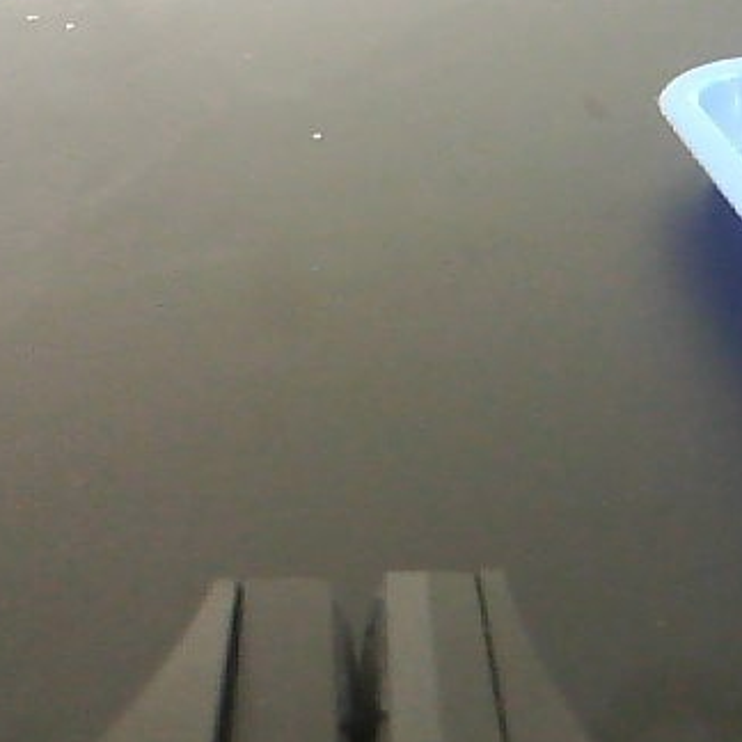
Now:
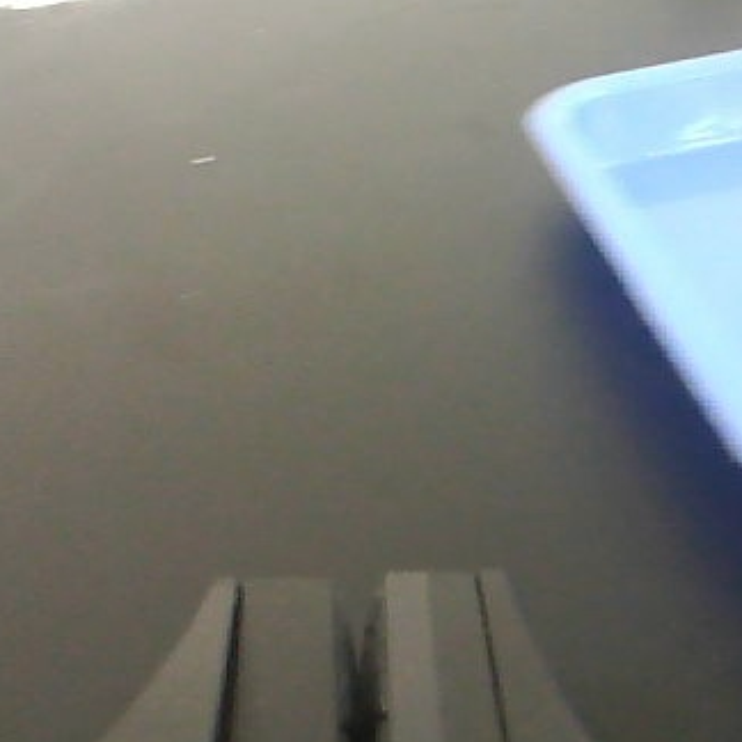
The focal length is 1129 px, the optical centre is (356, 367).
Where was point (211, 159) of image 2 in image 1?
[326, 134]
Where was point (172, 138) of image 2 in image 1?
[286, 113]
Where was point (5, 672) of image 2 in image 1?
[151, 626]
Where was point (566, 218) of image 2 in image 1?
[701, 200]
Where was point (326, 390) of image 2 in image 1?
[455, 365]
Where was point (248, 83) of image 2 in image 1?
[359, 61]
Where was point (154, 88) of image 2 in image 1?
[265, 63]
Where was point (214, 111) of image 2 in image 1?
[326, 87]
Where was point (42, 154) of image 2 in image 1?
[157, 126]
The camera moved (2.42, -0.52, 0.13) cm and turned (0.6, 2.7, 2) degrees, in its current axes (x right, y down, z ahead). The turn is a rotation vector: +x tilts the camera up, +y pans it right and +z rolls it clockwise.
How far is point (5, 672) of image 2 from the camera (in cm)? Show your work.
In image 1: (151, 626)
Lens distortion: small
Corrected for the turn = (151, 626) rotated by (-0.6, -2.7, -2) degrees = (104, 649)
Disparity in x = 104 - 5 = 99 px
Pixels from centre = 104 - 356 = -252 px
Depth = (focal length · move right - pixels from centre · move ahead) / disparity = (1129 · 2.42 - (-252) · 0.13) / 99 = (2732.18 - (-32.76)) / 99 = 2764.94 / 99 = 27.9 cm
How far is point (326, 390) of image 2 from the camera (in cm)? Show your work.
In image 1: (455, 365)
Lens distortion: small
Corrected for the turn = (455, 365) rotated by (-0.6, -2.7, -2) degrees = (402, 374)
Disparity in x = 402 - 326 = 76 px
Pixels from centre = 402 - 356 = 46 px
Depth = (focal length · move right - pixels from centre · move ahead) / disparity = (1129 · 2.42 - 46 · 0.13) / 76 = (2732.18 - 5.98) / 76 = 2726.2 / 76 = 35.9 cm
